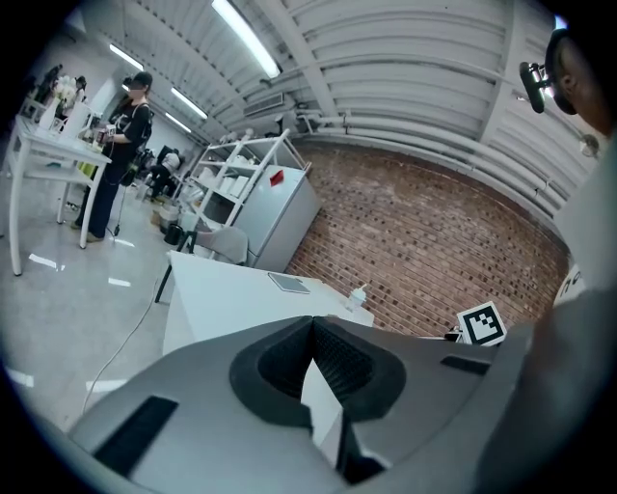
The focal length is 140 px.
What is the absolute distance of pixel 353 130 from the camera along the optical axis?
1571mm

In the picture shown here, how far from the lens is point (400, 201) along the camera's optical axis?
4.698ft

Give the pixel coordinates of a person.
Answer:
(121, 144)

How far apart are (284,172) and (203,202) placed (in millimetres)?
1477

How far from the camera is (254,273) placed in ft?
2.21

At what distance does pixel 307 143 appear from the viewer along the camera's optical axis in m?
2.25

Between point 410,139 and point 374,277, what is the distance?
1600 millimetres

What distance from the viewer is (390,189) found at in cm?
150.2

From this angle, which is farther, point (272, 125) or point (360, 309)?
point (272, 125)

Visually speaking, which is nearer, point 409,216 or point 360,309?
point 360,309

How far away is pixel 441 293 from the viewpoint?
107.5 cm

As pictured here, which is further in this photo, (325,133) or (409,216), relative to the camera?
(325,133)

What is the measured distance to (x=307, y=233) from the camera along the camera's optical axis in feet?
5.93

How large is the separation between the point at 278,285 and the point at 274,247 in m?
0.74

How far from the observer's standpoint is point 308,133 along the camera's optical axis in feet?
6.62

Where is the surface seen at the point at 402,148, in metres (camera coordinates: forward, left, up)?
(1.397, -1.106, 1.181)

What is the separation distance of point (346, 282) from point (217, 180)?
229.1 centimetres

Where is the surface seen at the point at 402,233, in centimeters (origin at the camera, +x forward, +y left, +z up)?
(135.7, -94.3, 13.1)
